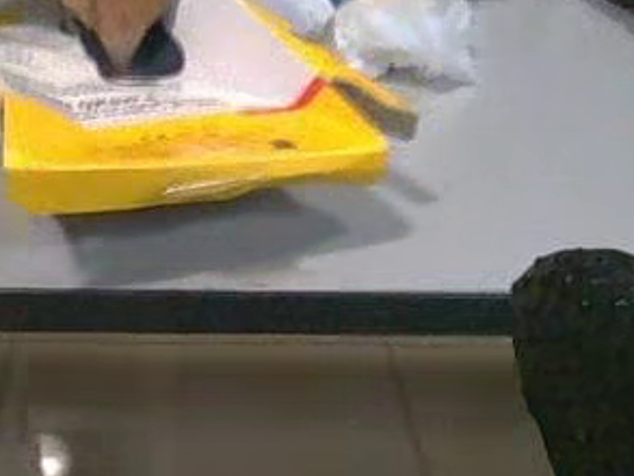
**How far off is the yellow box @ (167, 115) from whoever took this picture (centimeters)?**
It's 25.6 centimeters away.

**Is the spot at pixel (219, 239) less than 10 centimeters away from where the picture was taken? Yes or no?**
No

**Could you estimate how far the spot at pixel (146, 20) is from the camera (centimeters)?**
It's roughly 30.4 centimeters from the lens.

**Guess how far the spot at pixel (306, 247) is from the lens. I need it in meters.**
Roughly 0.268 meters from the viewpoint.

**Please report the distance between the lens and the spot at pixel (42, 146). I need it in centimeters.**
I'd say 22.1 centimeters.

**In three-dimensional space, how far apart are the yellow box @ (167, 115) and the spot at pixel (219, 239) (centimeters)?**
Looks like 4.0 centimeters.

